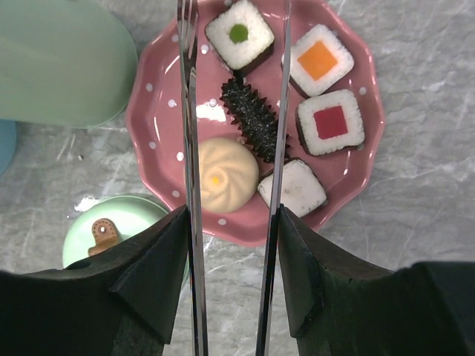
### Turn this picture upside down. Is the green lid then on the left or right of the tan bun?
Right

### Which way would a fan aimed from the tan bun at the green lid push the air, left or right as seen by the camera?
Left

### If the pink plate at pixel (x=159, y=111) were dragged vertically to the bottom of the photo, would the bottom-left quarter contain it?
Yes

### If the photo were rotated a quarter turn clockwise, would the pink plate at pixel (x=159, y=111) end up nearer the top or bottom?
Top

